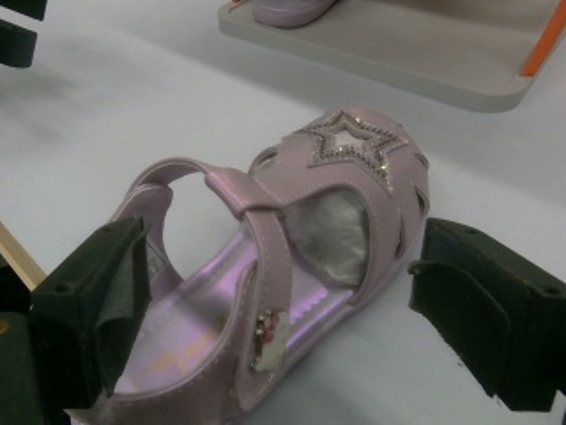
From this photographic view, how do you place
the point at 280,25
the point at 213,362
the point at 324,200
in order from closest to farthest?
the point at 213,362, the point at 324,200, the point at 280,25

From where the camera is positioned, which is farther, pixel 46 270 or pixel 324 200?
pixel 46 270

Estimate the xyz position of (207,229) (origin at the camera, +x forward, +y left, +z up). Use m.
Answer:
(0.184, 0.037, -0.008)

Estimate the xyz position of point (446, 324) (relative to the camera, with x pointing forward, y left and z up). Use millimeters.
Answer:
(87, -35, -24)

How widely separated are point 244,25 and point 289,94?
9.2 centimetres

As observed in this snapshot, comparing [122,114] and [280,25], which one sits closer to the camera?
[122,114]

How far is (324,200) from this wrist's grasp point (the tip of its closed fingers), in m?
0.030

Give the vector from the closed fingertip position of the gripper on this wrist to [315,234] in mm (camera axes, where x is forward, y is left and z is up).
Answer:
(28, -13, -1)

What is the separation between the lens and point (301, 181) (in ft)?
0.416

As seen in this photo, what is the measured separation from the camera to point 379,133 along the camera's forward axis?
158mm

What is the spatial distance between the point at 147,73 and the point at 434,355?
0.261 meters

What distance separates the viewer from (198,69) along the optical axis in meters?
0.283

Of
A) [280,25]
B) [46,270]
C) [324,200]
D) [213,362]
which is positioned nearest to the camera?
[213,362]

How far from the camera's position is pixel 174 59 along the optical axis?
294 mm

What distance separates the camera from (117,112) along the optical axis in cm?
25.1

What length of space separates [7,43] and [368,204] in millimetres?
218

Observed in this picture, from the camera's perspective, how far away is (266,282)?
0.097m

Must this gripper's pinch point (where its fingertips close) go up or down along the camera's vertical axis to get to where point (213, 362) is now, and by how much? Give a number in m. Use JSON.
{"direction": "down", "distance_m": 0.029}

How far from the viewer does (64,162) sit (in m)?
0.219

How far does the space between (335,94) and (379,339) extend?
0.165m

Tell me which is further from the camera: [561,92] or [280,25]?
[280,25]

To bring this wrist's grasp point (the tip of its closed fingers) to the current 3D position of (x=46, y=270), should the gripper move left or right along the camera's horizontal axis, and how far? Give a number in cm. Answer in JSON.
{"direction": "left", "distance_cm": 10.8}

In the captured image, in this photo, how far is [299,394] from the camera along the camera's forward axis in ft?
0.452

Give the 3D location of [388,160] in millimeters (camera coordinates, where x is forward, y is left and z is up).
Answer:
(149, -39, 20)

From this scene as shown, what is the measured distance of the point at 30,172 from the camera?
0.700ft

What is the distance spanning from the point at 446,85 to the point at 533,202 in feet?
0.294
